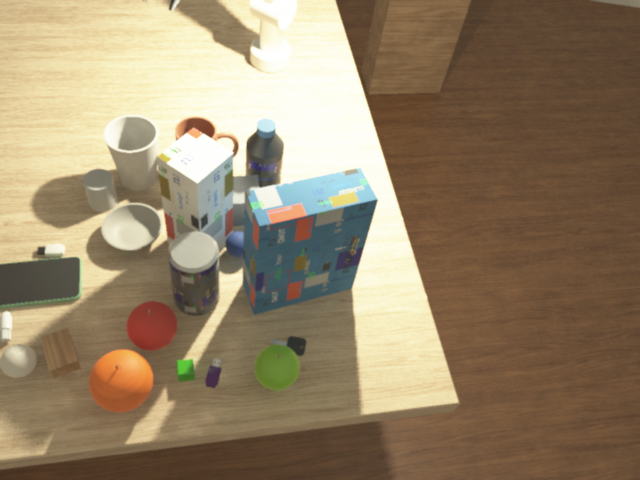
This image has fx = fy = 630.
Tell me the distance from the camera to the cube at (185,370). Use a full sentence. The estimated depth of the cube at (185,370) from the camera is 32.7 in.
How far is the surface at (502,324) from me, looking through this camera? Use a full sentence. The range from the camera to the surface at (502,324) is 78.0 in.
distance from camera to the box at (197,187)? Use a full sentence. The distance between the lens and the box at (197,187) is 31.7 in.
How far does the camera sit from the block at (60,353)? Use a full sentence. The estimated depth of the block at (60,353) from the camera is 32.4 in.
